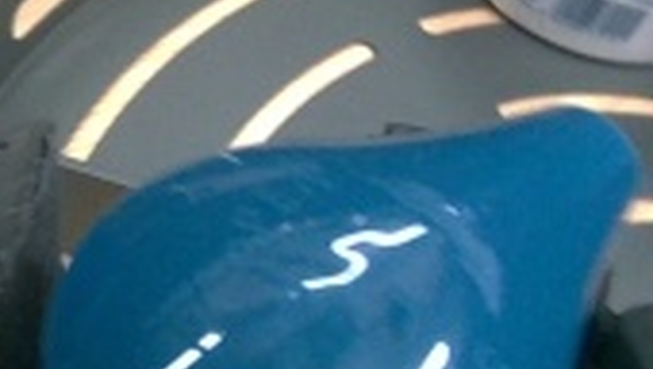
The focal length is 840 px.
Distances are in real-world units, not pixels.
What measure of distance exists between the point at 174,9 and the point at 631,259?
155 mm

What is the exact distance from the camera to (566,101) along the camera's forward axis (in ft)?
0.947

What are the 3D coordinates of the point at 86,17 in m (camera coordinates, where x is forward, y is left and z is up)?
(0.257, 0.076, 0.054)

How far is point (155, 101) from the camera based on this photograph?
0.812 ft

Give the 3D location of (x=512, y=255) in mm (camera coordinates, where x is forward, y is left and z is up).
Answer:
(86, -17, -7)

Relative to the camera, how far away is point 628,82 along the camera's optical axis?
0.977 feet

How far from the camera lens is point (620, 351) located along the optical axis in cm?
7.8

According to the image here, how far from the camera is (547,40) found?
0.976 ft

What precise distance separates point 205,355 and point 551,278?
3.5 cm

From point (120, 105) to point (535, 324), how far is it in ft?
0.601

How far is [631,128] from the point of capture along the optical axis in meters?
0.287

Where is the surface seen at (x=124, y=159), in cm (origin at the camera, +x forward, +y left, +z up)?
(23.4, 5.8, 0.7)

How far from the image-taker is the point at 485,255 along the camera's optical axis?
8.5 centimetres

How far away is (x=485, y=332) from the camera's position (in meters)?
0.080

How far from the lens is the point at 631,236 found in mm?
262

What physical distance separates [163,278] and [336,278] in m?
0.016
